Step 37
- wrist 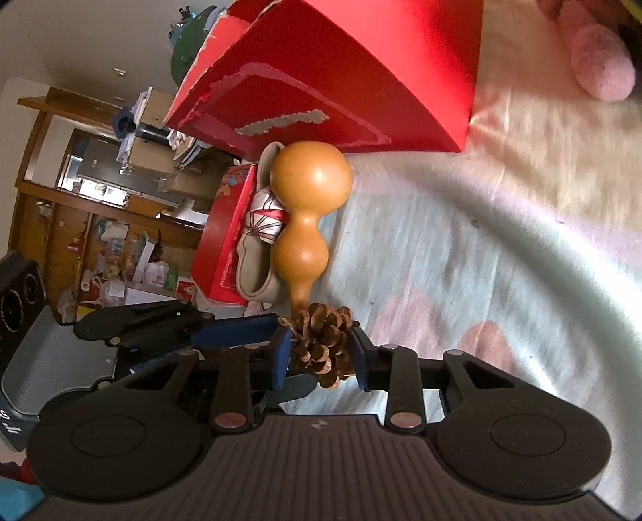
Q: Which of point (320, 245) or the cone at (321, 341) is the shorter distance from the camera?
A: cone at (321, 341)
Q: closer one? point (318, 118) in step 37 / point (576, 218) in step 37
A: point (576, 218) in step 37
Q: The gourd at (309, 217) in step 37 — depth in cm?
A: 20.4
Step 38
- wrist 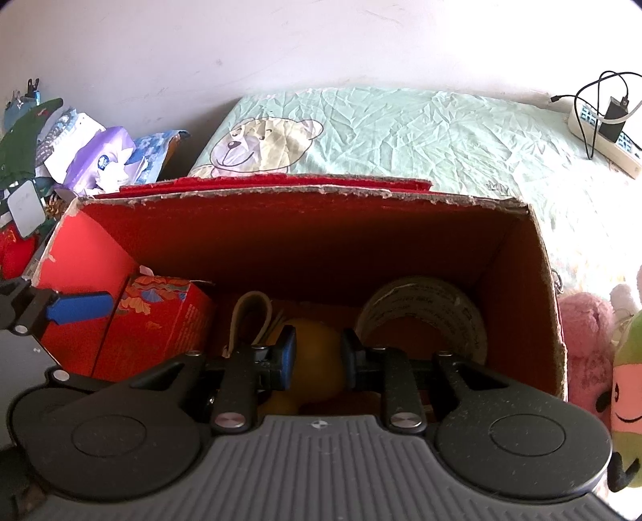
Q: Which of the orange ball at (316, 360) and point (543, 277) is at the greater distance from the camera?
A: orange ball at (316, 360)
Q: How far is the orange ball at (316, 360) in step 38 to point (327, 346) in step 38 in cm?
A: 1.0
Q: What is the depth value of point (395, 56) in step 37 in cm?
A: 10.9
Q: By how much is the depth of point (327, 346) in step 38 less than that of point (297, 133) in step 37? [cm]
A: 5.3
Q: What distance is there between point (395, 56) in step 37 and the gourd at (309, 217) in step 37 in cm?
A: 12.1
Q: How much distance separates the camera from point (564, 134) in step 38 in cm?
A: 32.0
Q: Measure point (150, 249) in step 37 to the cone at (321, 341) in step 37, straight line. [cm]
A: 217.2
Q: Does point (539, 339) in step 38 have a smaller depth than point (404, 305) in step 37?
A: yes
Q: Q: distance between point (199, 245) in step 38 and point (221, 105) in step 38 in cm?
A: 42.0
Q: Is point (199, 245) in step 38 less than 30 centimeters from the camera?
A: yes
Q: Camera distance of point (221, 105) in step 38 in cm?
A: 48.3
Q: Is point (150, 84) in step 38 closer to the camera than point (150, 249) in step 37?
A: yes
